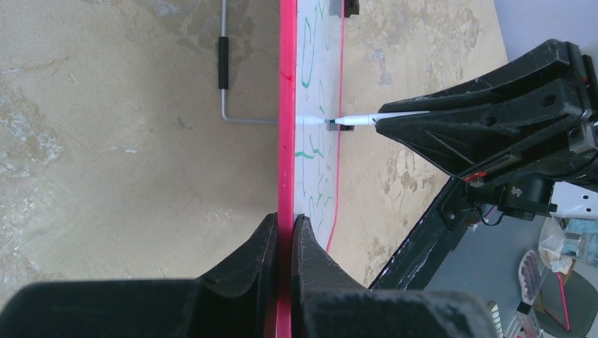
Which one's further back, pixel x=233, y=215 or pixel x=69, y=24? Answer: Pixel x=233, y=215
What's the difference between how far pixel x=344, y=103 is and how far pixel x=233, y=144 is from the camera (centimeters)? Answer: About 8.1 cm
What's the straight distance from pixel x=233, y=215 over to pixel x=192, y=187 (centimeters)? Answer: About 5.7 cm
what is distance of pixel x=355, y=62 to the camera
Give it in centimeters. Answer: About 41.8 cm
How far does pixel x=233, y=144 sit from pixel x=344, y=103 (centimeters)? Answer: About 16.9 cm
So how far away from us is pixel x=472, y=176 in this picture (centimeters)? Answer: About 24.4 cm
